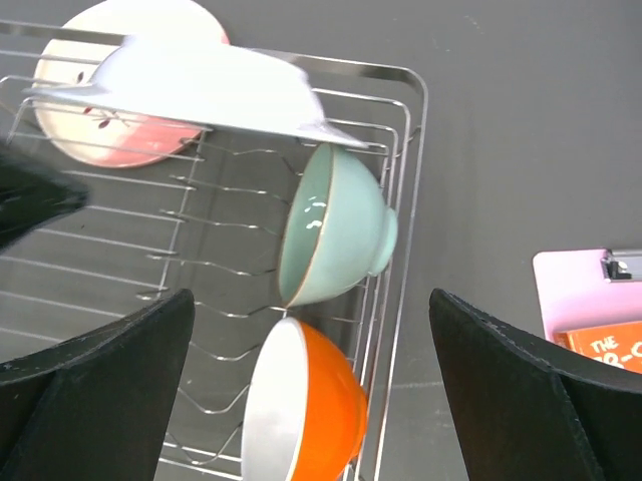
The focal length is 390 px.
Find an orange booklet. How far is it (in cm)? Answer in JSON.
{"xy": [614, 345], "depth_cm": 30.2}
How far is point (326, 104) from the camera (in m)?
0.400
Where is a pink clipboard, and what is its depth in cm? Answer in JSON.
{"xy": [587, 288], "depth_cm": 33.9}
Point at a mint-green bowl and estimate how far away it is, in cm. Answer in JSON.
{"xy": [339, 239], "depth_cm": 23.1}
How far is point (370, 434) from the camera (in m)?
0.320
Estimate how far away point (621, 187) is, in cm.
36.1
